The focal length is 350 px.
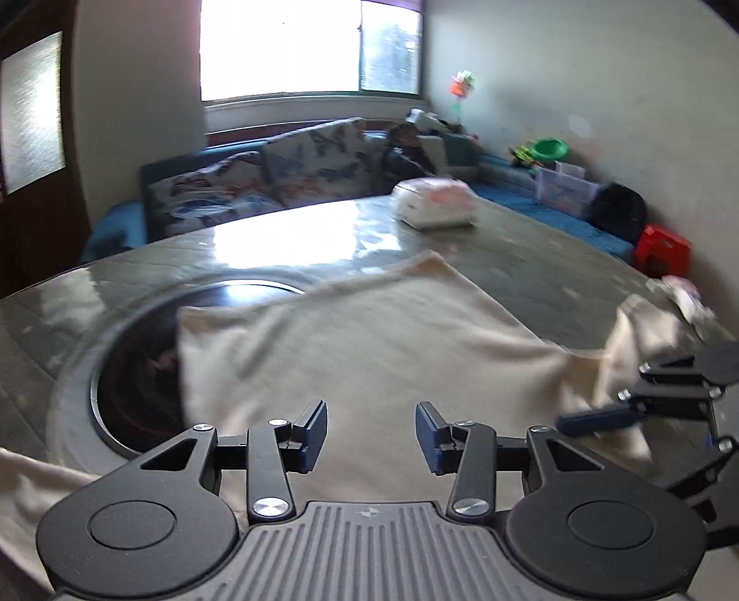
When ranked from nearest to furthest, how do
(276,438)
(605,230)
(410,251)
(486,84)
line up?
1. (276,438)
2. (410,251)
3. (605,230)
4. (486,84)

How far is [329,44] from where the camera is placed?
7.030 ft

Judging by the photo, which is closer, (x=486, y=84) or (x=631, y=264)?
(x=631, y=264)

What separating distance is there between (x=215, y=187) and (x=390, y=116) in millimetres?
1924

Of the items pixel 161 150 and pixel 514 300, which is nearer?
pixel 514 300

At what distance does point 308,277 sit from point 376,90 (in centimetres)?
301.9

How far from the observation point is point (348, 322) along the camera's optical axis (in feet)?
0.980

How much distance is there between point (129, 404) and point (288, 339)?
0.148 m

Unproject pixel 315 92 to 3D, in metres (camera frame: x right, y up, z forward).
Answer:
(-0.454, 1.900, 2.310)

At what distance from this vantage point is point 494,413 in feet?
0.695

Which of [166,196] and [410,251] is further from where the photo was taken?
[166,196]

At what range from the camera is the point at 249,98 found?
2.049 m

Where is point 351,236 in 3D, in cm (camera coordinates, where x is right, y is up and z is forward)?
(-2.8, 12.7, 48.1)

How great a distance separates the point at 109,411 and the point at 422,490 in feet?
0.783

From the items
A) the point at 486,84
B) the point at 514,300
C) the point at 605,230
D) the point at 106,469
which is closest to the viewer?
the point at 106,469

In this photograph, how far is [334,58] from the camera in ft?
7.364

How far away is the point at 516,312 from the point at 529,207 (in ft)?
5.974

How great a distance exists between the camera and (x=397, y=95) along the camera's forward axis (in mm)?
2680

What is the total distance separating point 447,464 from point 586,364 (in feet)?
0.653

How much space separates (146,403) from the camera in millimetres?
219

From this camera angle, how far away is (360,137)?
5.982 feet

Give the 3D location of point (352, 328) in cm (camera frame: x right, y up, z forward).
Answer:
(-1.6, -0.3, 29.2)

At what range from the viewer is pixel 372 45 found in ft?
7.597
